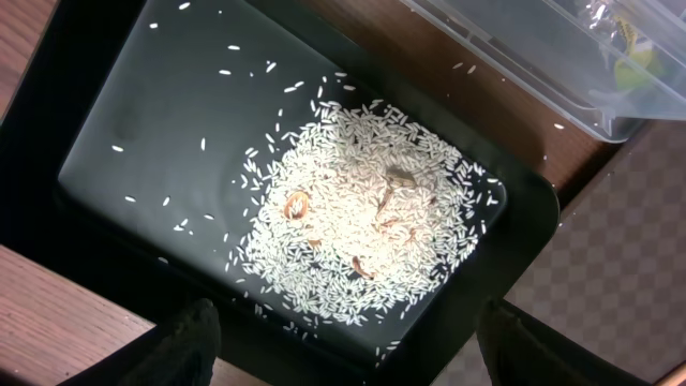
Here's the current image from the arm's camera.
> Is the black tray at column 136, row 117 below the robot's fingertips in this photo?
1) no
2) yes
1
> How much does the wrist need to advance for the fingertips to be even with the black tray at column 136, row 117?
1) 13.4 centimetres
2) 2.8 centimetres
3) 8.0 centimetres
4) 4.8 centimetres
1
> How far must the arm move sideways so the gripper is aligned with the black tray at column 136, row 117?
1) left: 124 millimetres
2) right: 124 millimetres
1
